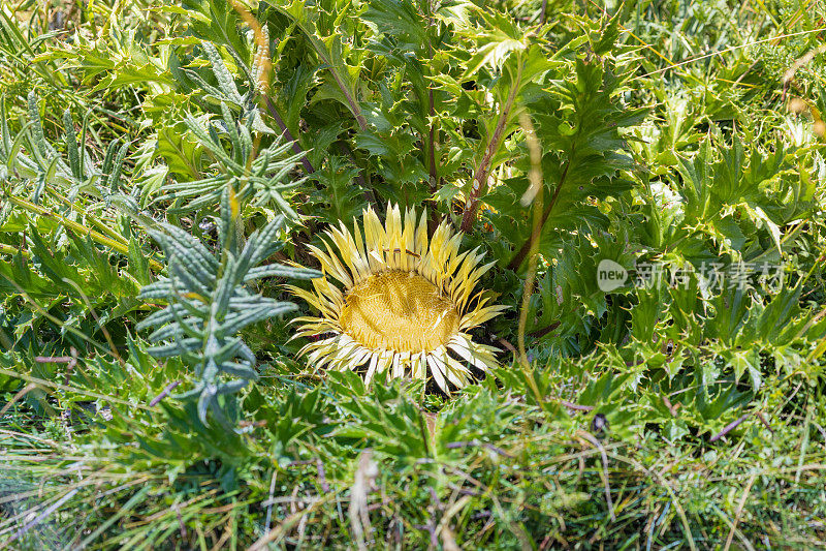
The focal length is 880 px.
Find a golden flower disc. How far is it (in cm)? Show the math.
Pixel: (396, 302)
Opposite edges: (289, 285), (496, 349)
Apparent size = sqrt((496 - 289)^2 + (349 - 285)^2) = 217 px
Physical size ≈ 10.8 cm
Depth = focal length * physical size / apparent size = 880 * 10.8 / 217 = 43.8 cm
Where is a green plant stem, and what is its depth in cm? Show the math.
Pixel: (488, 158)
Opposite edges: (464, 231), (521, 65)
Apparent size = sqrt((521 - 464)^2 + (231 - 65)^2) = 176 px
Physical size ≈ 8.5 cm
Depth = focal length * physical size / apparent size = 880 * 8.5 / 176 = 42.5 cm
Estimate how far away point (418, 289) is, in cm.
44.7
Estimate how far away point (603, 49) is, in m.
0.371
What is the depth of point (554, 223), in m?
0.422
